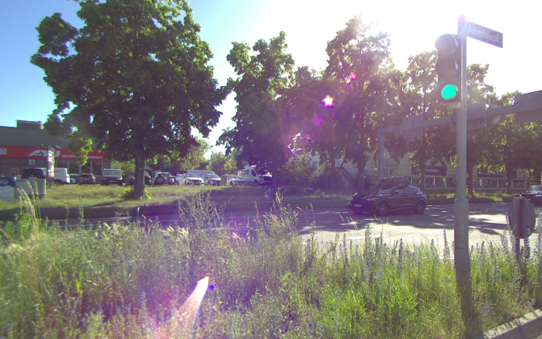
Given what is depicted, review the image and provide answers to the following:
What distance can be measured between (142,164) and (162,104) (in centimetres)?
408

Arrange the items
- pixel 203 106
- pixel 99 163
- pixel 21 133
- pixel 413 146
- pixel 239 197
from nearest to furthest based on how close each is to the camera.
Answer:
pixel 203 106 → pixel 239 197 → pixel 413 146 → pixel 21 133 → pixel 99 163

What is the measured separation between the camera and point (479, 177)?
189 ft

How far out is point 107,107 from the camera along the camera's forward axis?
2129 centimetres

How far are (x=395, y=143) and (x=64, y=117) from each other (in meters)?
27.9

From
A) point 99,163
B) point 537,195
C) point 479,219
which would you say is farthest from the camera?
point 99,163

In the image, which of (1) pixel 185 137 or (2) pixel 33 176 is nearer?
(1) pixel 185 137

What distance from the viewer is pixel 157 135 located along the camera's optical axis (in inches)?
802

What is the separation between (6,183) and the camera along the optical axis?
2008 centimetres

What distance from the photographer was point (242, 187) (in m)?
29.9

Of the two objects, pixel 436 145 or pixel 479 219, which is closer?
pixel 479 219

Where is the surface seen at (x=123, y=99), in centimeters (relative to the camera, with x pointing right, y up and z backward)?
(-975, 441, -2119)

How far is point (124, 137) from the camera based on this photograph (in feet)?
67.4

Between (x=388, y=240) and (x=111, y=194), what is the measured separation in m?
21.6

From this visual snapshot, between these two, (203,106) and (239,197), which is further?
(239,197)

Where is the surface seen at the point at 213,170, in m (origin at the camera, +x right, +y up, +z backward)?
(-10.05, -0.26, -55.56)

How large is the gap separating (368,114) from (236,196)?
1431cm

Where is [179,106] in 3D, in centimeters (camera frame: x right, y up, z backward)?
(-549, 365, -1924)

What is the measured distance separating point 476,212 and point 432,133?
25.2 meters

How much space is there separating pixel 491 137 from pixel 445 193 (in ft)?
35.5

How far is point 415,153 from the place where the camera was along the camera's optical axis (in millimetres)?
35646

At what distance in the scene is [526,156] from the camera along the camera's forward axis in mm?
44598

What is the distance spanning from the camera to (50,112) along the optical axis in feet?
68.7
